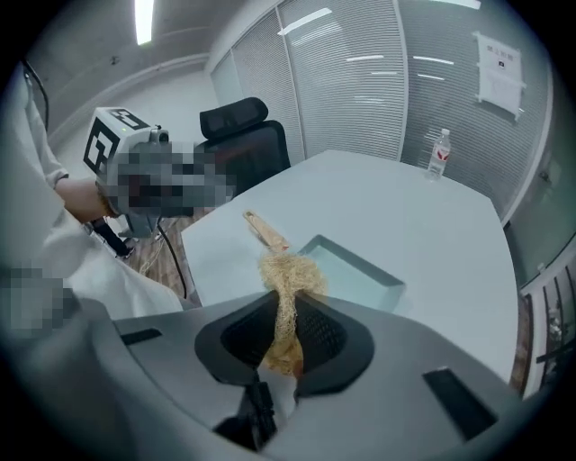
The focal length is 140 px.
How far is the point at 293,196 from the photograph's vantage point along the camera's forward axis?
0.432 metres

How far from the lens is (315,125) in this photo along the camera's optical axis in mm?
1185

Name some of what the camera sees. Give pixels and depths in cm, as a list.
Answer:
- straw-coloured scrubber [289, 275]: 11.2 cm

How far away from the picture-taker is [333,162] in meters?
0.591

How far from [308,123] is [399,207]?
4.557 feet

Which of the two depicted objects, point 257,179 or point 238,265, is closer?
point 238,265

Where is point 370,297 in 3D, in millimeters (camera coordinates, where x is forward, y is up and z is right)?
(182, -110, 126)

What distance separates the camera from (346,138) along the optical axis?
1.069 metres

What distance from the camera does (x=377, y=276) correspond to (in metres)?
0.193

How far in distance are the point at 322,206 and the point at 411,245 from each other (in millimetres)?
237

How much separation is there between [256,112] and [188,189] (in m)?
0.656

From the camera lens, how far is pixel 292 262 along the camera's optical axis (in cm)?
11.8

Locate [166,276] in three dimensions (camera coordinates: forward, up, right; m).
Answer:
(1.134, -0.538, -1.342)

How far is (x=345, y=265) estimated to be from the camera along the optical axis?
0.232 m

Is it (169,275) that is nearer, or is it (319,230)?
(319,230)

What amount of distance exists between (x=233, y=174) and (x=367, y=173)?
586 mm

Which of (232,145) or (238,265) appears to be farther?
(232,145)

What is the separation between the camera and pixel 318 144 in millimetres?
1311
